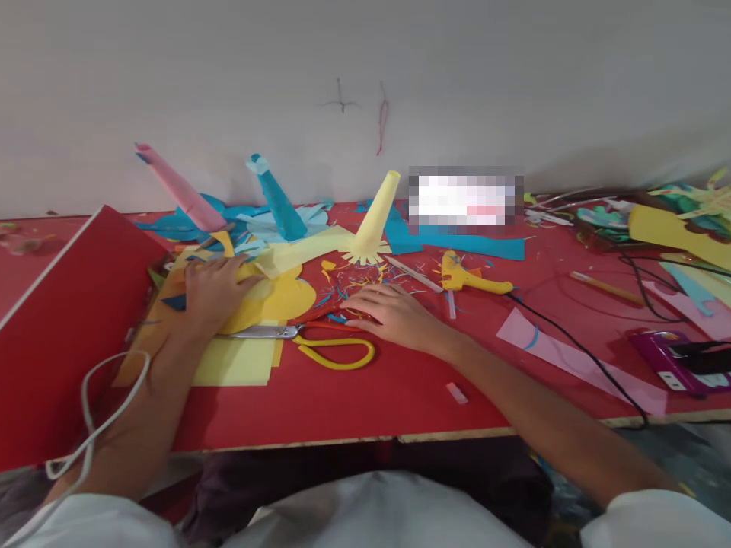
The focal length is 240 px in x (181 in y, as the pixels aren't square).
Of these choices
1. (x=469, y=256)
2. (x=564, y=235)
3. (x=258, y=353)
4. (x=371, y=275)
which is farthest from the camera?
(x=564, y=235)

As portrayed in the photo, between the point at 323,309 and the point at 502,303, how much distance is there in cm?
29.6

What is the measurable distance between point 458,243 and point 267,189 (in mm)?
378

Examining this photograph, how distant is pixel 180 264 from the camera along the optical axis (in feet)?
1.41

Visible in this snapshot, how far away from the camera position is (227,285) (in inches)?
13.82

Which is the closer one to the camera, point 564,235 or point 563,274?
point 563,274

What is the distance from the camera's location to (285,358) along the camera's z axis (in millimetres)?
337

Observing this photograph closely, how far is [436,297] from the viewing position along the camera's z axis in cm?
41.5

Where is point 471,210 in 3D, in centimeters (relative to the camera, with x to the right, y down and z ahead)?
(22.0, -17.7, 52.9)

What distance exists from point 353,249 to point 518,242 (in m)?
0.33

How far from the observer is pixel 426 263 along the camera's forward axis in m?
0.47

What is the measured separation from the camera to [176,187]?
1.201 ft

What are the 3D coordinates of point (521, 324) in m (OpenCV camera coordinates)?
(0.244, 0.105, 0.400)

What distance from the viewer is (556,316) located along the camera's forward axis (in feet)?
1.37

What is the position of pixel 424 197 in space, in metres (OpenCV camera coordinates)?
(0.123, -0.214, 0.527)

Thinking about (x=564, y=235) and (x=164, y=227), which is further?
(x=564, y=235)

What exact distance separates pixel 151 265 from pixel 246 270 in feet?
0.58

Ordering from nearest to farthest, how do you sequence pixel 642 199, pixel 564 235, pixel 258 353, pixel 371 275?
pixel 258 353 < pixel 371 275 < pixel 564 235 < pixel 642 199

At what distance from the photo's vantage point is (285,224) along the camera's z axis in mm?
443

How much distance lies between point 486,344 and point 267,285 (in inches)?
14.71

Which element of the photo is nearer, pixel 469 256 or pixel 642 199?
pixel 469 256

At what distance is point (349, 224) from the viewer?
523 millimetres

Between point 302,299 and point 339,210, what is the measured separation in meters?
0.30
